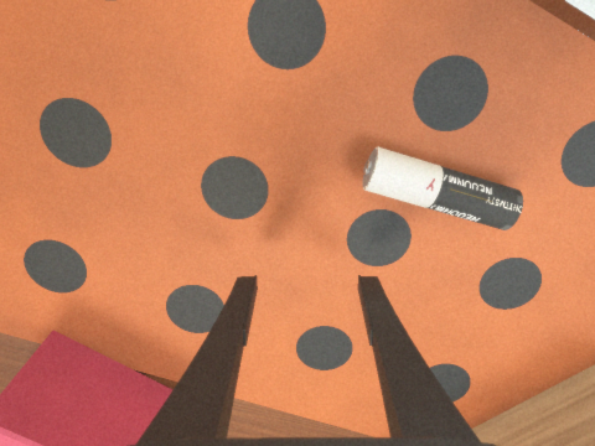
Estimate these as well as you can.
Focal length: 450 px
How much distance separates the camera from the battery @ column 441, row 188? 13.9cm
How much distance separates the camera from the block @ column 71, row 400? 16.7cm
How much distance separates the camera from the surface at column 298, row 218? 16.1cm
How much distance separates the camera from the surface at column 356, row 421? 20.3cm
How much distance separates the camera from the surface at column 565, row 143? 14.6cm
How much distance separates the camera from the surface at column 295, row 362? 19.0cm
